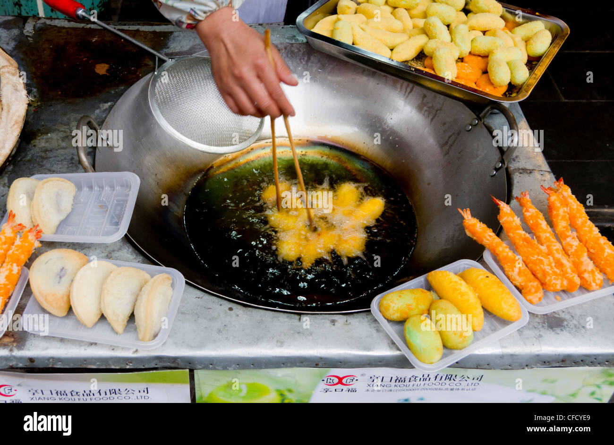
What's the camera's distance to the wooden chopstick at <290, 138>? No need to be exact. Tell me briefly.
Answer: It's 0.71m away.
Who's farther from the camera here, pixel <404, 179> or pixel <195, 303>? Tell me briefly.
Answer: That's pixel <404, 179>.
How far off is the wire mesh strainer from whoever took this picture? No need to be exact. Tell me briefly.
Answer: Maybe 0.82m.
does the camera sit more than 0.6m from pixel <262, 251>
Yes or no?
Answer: yes
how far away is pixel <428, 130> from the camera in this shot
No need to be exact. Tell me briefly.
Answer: 0.88m.
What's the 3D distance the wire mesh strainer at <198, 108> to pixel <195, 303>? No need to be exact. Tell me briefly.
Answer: Around 0.31m, point to point.
